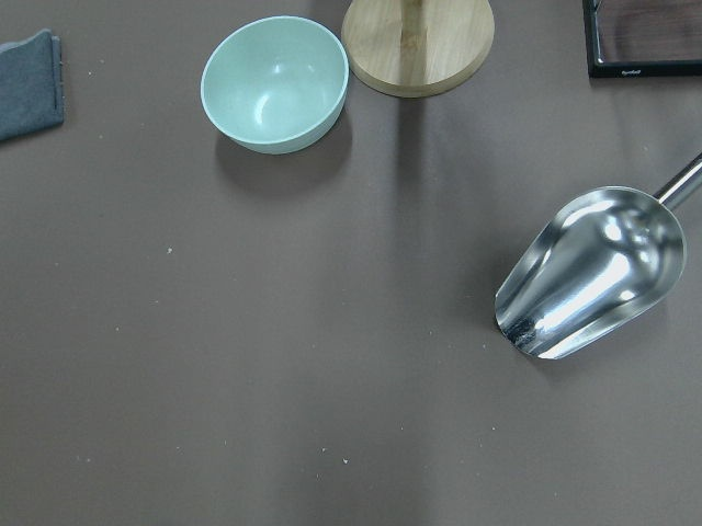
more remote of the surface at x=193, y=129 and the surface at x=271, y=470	The surface at x=193, y=129
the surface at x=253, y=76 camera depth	49.2 centimeters
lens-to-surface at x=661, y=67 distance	44.9 centimeters
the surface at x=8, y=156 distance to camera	53.5 centimeters
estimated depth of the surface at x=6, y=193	52.1 centimeters
